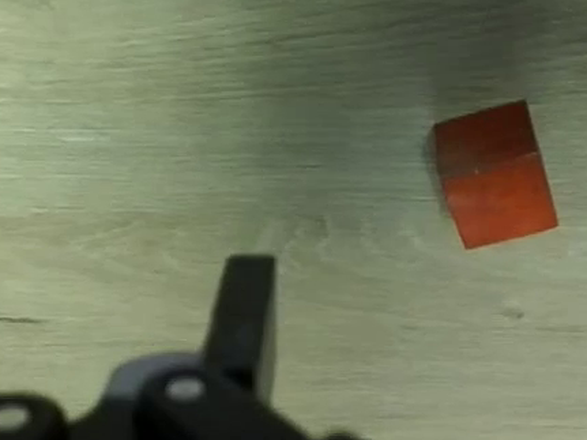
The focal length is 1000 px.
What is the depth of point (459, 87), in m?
0.404
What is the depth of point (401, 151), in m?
0.422
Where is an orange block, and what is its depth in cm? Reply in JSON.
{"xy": [488, 151], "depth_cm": 40.5}
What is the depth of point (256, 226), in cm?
44.4
